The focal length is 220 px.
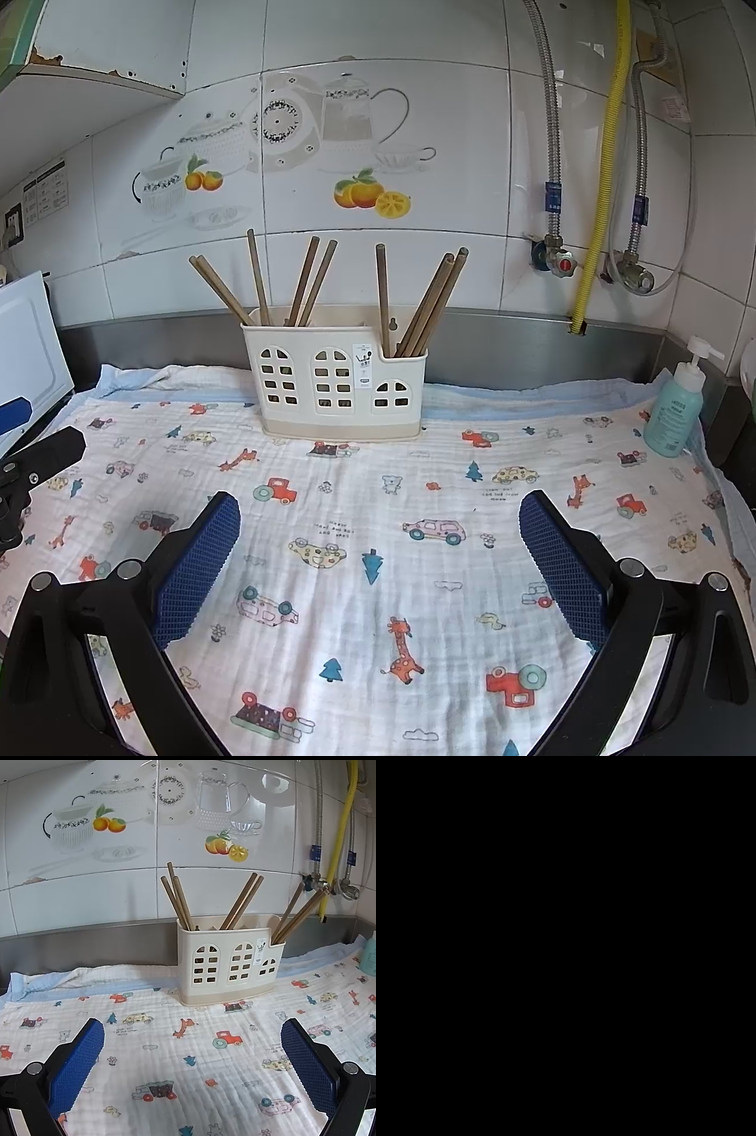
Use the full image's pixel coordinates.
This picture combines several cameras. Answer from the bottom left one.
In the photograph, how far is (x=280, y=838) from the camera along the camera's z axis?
0.451 m

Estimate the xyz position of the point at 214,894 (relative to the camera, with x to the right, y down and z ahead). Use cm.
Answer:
(5.6, -11.7, 47.6)

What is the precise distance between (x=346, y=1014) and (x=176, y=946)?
0.379m

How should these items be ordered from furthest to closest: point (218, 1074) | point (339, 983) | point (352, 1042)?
point (339, 983) > point (352, 1042) > point (218, 1074)

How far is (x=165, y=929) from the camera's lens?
17.88 inches

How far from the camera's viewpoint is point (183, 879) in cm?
44.8

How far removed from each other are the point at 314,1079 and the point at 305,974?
47.2 cm

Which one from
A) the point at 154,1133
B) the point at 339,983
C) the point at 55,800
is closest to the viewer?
the point at 154,1133

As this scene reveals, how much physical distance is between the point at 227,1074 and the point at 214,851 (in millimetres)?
407

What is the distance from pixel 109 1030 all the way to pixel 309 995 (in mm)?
385

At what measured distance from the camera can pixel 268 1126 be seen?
0.593ft

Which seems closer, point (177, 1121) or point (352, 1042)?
point (177, 1121)

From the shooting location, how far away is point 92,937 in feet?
1.391

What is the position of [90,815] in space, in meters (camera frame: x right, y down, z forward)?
(-0.187, -0.255, 0.346)

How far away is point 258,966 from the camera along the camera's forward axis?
0.381 meters

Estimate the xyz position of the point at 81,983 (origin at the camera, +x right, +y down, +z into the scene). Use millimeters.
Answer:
(-216, 70, 416)

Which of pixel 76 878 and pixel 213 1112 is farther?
pixel 76 878

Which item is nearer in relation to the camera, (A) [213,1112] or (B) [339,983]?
(A) [213,1112]

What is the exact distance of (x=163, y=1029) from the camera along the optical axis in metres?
0.331

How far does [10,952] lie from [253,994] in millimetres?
529

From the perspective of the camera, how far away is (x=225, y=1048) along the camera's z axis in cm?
29.8

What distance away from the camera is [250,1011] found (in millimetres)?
366

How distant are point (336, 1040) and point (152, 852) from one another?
0.480 m
